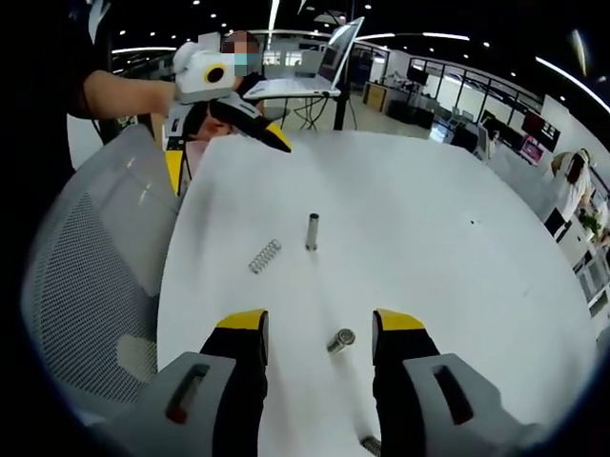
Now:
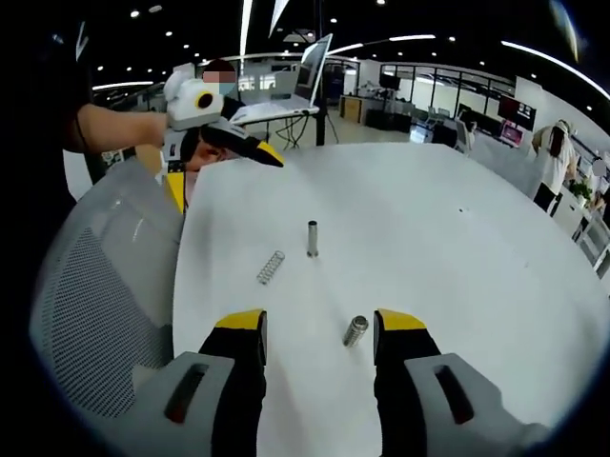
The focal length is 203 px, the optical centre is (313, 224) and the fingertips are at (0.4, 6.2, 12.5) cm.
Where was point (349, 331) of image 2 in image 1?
[333, 341]
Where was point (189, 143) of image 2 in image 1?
[194, 117]
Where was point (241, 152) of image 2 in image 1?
[249, 132]
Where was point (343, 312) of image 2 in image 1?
[333, 315]
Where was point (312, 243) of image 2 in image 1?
[311, 236]
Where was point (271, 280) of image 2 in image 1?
[264, 270]
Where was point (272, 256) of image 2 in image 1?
[267, 244]
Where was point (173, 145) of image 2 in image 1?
[177, 119]
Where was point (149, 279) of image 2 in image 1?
[146, 249]
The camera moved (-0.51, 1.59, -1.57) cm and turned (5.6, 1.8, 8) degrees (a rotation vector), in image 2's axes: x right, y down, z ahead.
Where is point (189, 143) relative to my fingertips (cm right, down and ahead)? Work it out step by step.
Match in image 1: (194, 117)
Lens distortion: too large to triangulate
Estimated depth ≈ 22.0 cm
Right of the camera ≈ -16.8 cm
Down from the camera ≈ -11.0 cm
From the fingertips = (right, down, depth) − fingertips = (-16.8, -11.0, 22.0) − (0.4, 6.2, 12.5) = (-17.2, -17.2, 9.5) cm
Would closing now pinch that exact spot? no
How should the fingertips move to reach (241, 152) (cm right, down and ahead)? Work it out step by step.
Match in image 1: (249, 132)
Lens distortion: too large to triangulate
Estimated depth ≈ 27.0 cm
Right of the camera ≈ -10.5 cm
Down from the camera ≈ -10.6 cm
From the fingertips = (right, down, depth) − fingertips = (-10.5, -10.6, 27.0) − (0.4, 6.2, 12.5) = (-10.9, -16.8, 14.5) cm
Would closing now pinch that exact spot? no
